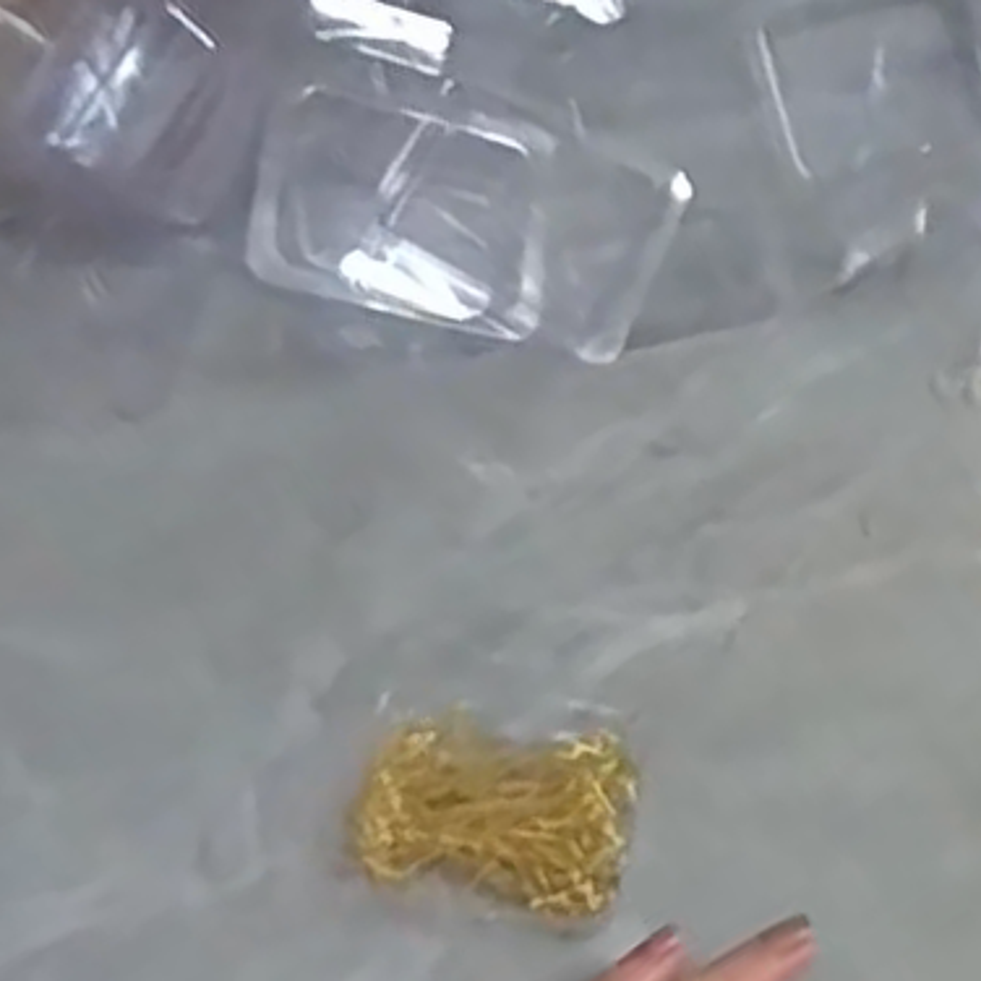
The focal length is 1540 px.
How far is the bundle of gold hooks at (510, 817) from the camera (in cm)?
40.0
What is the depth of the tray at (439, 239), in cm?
52.7
